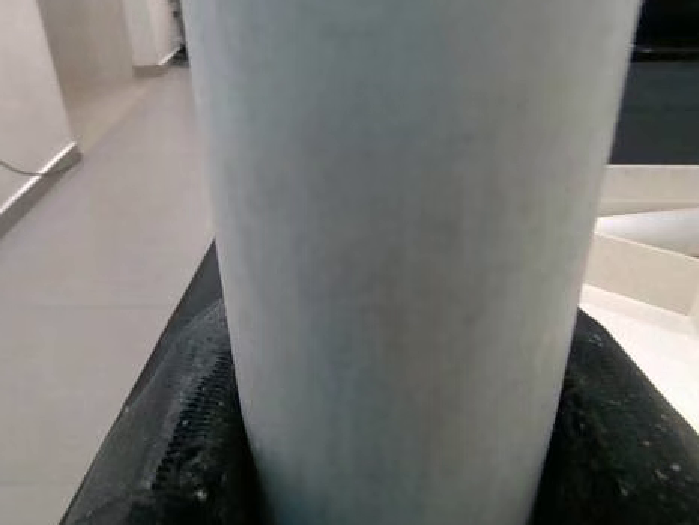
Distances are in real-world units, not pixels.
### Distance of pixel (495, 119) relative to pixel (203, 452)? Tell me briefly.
42 millimetres or so.

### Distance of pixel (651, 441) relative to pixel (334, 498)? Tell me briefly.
31 millimetres or so.

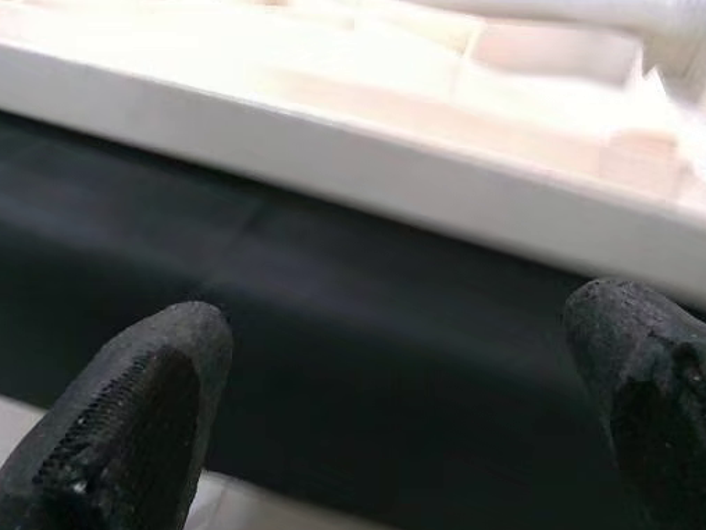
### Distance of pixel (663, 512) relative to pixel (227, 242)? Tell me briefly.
154 millimetres or so.

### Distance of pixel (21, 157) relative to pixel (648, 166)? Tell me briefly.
238 millimetres or so.

